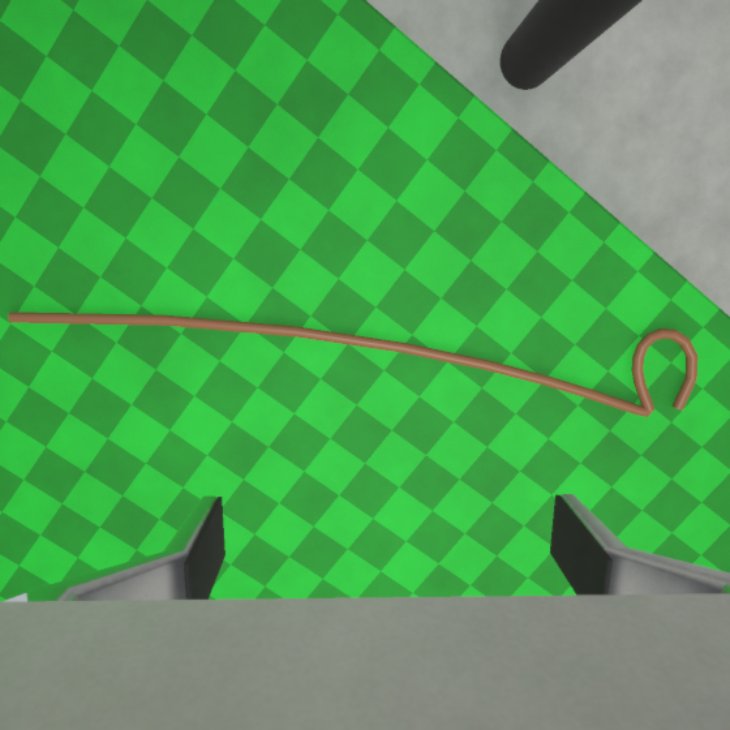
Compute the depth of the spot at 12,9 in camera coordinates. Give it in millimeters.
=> Somewhere near 290 millimeters.
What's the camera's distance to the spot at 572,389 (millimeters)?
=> Roughly 338 millimeters.
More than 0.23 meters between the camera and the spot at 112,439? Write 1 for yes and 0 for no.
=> 1
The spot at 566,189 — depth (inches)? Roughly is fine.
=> Somewhere near 12 inches.
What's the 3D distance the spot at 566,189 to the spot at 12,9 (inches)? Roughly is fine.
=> Roughly 13 inches.
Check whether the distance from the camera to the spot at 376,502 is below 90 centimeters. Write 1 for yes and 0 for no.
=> 1
